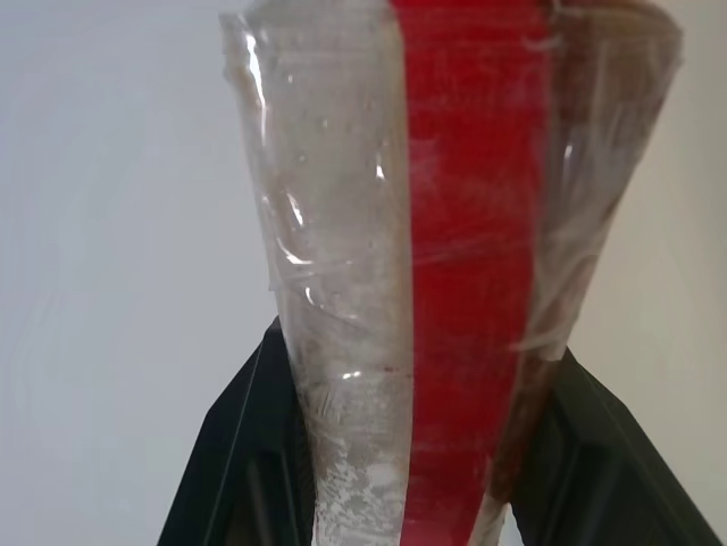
Prompt: Need depth of the point at (354, 386) from the camera. [millimeters] Just the number.
Response: 65

Prompt: what is distance between the point at (495, 443) and the point at (354, 386)
[millimeters] Just the number.
Response: 23

Prompt: Depth of the point at (624, 411) from the viewer? [millimeters] Just the number.
Response: 67

Prompt: What is the depth value of the point at (613, 399)? [millimeters] Just the number.
Response: 68

Prompt: What's the camera's distance to the point at (477, 428)? [millimeters] Just the number.
Response: 65

Prompt: The point at (504, 472) is how far from the camera? [millimeters] Just the number.
Response: 70

Prompt: Compute the depth of the point at (495, 443) in camera coordinates. [millimeters] Just the number.
Response: 66

Prompt: what is distance between the point at (477, 428) and the point at (504, 472)
[millimeters] Just the number.
Response: 11

